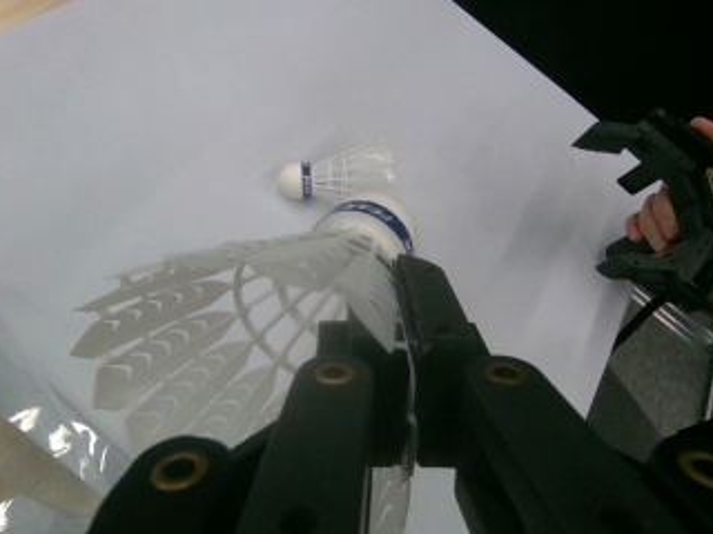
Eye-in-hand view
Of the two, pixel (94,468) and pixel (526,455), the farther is pixel (94,468).
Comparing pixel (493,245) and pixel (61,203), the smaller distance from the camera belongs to pixel (61,203).
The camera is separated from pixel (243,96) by 371mm.
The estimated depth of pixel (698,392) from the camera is 1396mm.
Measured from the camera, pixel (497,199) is 424mm away.
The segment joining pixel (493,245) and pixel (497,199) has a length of 48mm.
